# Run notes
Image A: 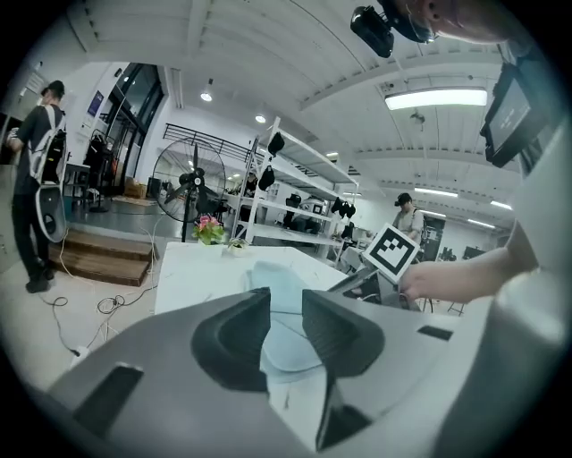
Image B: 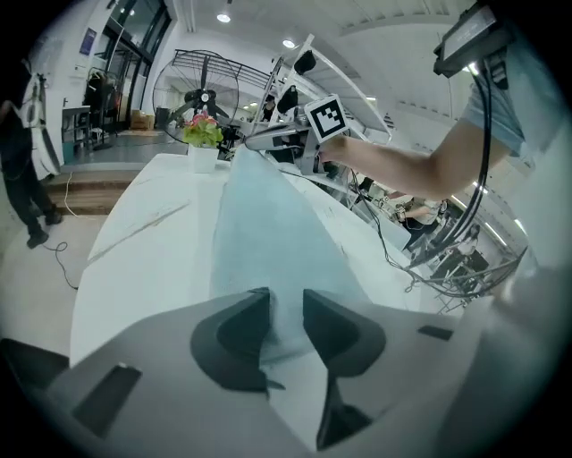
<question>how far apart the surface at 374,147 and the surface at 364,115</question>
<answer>Somewhere around 2.3 m.</answer>
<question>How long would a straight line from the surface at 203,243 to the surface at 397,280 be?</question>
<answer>Around 0.4 m.</answer>
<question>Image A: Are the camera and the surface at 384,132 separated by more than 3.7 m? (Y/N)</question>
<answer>N.</answer>
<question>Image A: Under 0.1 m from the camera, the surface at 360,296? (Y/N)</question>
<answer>N.</answer>
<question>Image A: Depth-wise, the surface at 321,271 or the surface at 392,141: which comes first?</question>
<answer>Pretty sure it's the surface at 321,271.</answer>
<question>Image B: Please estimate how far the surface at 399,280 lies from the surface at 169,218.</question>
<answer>0.5 m or so.</answer>
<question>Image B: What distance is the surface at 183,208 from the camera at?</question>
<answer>0.2 m from the camera.</answer>
